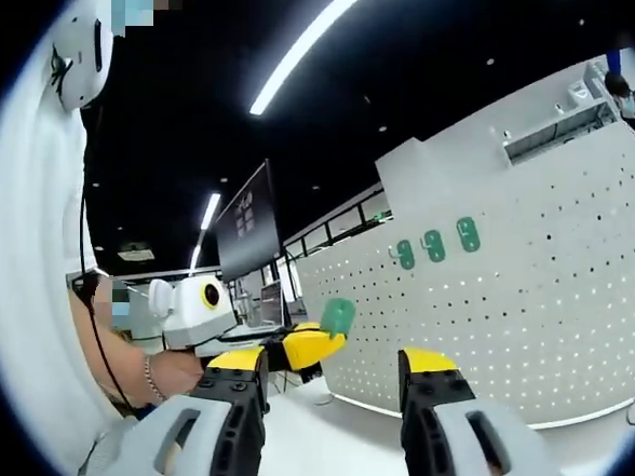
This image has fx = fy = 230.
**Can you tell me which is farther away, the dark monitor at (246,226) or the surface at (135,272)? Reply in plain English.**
The surface at (135,272) is further.

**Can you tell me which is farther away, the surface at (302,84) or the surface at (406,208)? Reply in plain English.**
The surface at (406,208) is further.

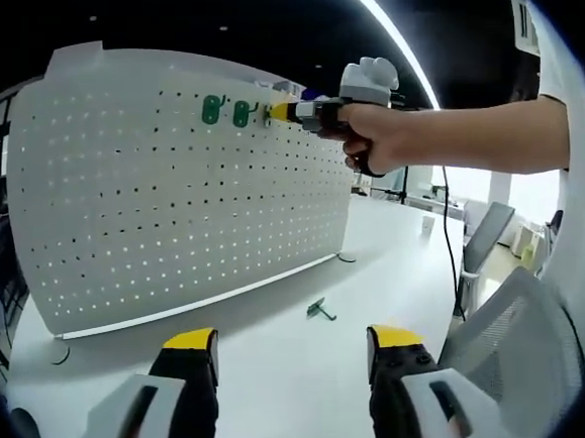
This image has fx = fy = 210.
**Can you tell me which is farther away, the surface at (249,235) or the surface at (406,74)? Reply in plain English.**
The surface at (406,74) is further.

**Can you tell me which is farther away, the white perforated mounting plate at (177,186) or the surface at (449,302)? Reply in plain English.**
The surface at (449,302) is further.

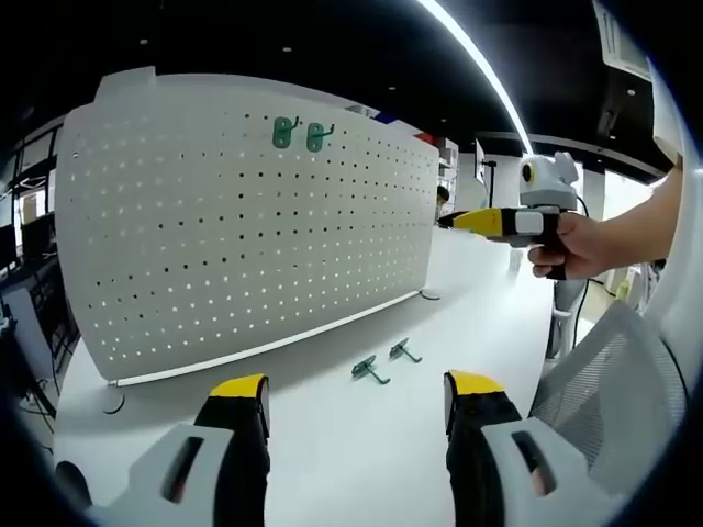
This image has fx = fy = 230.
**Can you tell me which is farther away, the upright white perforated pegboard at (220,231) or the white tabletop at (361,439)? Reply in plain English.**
The upright white perforated pegboard is further.

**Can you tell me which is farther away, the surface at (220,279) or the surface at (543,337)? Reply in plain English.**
The surface at (543,337) is further.

